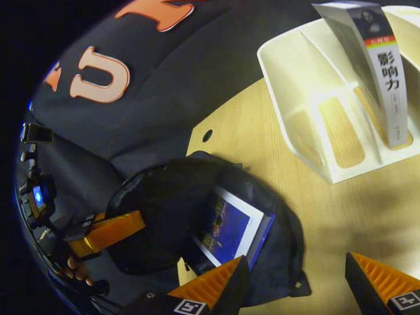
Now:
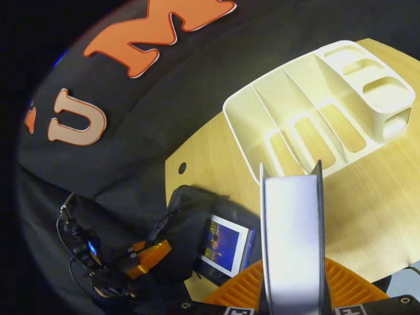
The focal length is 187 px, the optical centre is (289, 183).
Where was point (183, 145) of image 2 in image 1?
[214, 113]
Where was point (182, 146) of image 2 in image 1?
[213, 113]
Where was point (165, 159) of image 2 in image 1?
[193, 127]
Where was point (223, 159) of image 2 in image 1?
[254, 128]
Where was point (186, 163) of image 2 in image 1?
[213, 130]
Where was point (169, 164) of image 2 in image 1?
[196, 132]
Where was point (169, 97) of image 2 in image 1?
[202, 53]
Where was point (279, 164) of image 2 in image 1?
[328, 140]
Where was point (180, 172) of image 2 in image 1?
[204, 140]
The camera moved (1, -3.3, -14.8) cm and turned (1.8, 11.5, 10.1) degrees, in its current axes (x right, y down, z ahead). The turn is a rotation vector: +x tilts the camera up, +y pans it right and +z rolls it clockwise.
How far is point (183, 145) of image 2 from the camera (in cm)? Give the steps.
Match in image 1: (214, 113)
Lens distortion: too large to triangulate
Estimated depth ≈ 72.6 cm
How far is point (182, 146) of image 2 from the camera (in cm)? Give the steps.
Match in image 1: (213, 113)
Lens distortion: too large to triangulate
Estimated depth ≈ 72.9 cm
